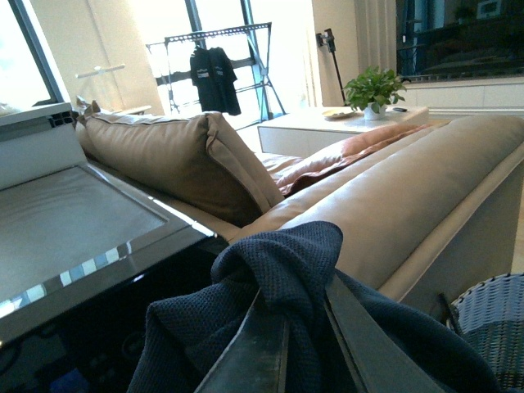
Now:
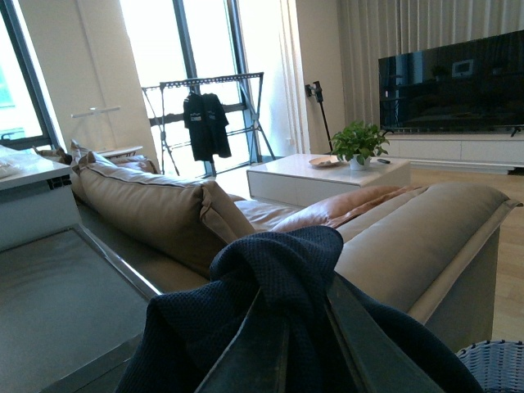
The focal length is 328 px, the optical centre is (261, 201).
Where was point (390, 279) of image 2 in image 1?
[409, 204]
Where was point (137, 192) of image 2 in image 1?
[142, 133]
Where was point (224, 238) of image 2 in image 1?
[233, 172]
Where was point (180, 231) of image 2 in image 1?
[187, 166]
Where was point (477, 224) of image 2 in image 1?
[503, 154]
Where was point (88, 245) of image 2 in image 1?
[91, 176]
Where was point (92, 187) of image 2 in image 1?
[99, 134]
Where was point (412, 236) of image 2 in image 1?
[431, 163]
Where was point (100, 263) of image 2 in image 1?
[103, 188]
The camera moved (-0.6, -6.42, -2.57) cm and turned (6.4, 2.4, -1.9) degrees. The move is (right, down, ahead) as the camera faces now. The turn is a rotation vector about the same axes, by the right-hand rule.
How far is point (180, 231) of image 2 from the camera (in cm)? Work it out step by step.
Same point in image 1: (187, 166)
Lens distortion: small
With the camera's turn undone = (187, 166) rotated by (-6.4, -2.4, 1.9) degrees = (174, 200)
Disparity in y = 200 - 231 = -31 px
Pixels from centre = 200 - 201 = -1 px
Depth = (focal length * move down - pixels from centre * move ahead) / disparity = (328 * (-6.42) - (-1) * (-2.57)) / (-31) = (-2105.76 - 2.57) / (-31) = -2108.33 / (-31) = 68.0 cm
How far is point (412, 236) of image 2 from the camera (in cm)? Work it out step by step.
Same point in image 1: (431, 163)
Lens distortion: small
With the camera's turn undone = (431, 163) rotated by (-6.4, -2.4, 1.9) degrees = (414, 205)
Disparity in y = 205 - 236 = -31 px
Pixels from centre = 205 - 201 = 4 px
Depth = (focal length * move down - pixels from centre * move ahead) / disparity = (328 * (-6.42) - 4 * (-2.57)) / (-31) = (-2105.76 - (-10.28)) / (-31) = -2095.48 / (-31) = 67.6 cm
